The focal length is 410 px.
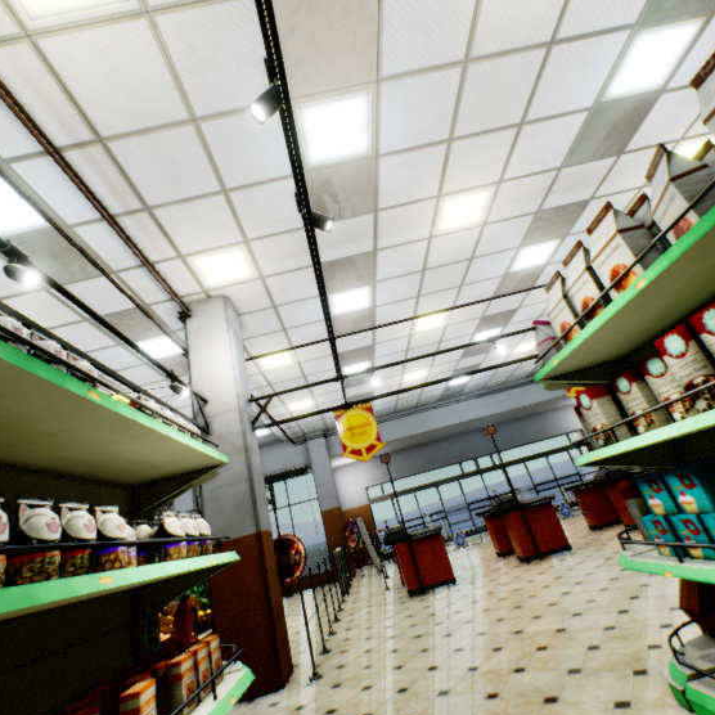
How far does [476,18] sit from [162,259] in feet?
14.2

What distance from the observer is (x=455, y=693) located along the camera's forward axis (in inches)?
130

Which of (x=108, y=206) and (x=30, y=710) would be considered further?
(x=108, y=206)

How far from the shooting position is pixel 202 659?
6.79 feet

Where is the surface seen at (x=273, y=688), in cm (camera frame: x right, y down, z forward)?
(-89, 346, 447)

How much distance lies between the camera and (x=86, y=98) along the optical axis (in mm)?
3292

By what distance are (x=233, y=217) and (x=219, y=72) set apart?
5.69ft

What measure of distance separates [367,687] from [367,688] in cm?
3

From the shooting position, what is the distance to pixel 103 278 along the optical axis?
528 cm

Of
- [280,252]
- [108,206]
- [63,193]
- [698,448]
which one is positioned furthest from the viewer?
[280,252]

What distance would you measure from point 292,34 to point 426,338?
7.52 metres

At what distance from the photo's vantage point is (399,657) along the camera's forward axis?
4499 millimetres

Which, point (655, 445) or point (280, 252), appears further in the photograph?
point (280, 252)

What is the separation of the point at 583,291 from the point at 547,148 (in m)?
3.96

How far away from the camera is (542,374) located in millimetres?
2827

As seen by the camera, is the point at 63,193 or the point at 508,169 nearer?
the point at 63,193

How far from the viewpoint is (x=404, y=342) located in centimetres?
998

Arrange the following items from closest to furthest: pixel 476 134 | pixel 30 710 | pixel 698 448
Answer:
pixel 30 710, pixel 698 448, pixel 476 134

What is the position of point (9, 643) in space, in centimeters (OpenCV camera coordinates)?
(-133, 109, 158)

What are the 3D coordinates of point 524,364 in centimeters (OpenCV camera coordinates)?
(582, 20, 1463)

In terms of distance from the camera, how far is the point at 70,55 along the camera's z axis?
9.82ft

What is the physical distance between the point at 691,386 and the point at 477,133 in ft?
13.2

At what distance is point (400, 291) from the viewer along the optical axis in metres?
7.65
